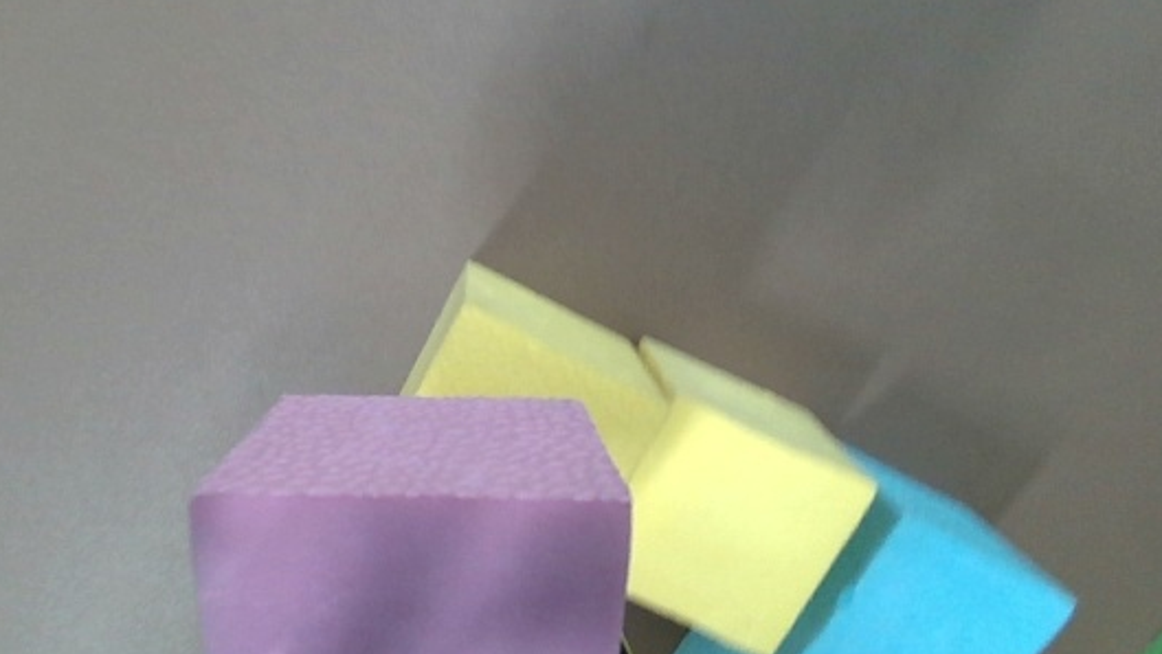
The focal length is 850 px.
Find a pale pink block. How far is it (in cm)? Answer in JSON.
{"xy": [414, 556], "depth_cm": 11.5}
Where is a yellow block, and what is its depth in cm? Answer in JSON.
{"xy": [750, 499], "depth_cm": 22.2}
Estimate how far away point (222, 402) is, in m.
0.283
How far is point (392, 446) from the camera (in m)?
0.136
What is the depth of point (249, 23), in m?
0.253
